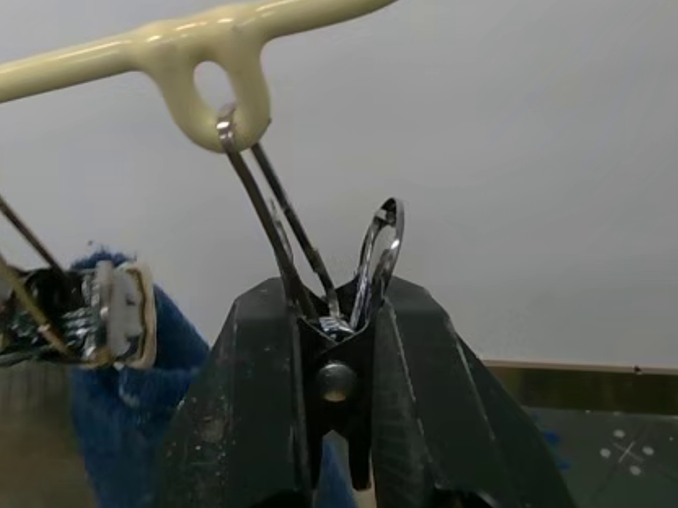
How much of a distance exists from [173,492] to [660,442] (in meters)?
1.054

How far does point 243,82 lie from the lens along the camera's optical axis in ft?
0.315

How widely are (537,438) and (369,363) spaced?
0.99 inches

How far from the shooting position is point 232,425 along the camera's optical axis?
67 millimetres

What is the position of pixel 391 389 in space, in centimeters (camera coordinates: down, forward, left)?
(1.6, 7.7, -0.6)

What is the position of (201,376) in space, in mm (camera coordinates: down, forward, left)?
(15, 74, 16)

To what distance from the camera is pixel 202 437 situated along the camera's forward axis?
0.218 ft

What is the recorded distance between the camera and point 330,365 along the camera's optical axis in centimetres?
8.8

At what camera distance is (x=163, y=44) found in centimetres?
9.3

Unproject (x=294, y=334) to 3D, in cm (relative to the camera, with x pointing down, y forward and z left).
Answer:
(1.0, 8.0, 0.6)

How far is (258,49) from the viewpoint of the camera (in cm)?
9.5

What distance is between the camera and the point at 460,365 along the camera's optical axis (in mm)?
77

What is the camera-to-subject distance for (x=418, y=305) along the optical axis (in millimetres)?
87

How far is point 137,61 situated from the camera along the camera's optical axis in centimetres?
9.5
